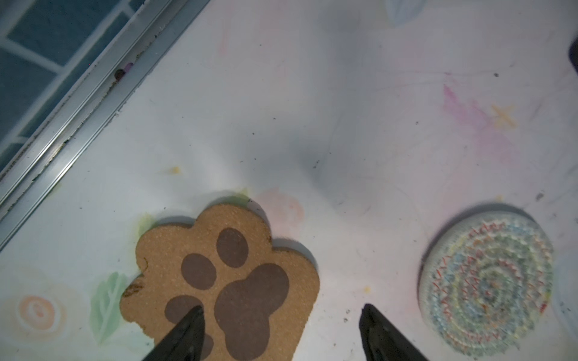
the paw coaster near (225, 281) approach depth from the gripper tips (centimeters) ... 4
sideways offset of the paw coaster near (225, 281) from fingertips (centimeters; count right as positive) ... -4
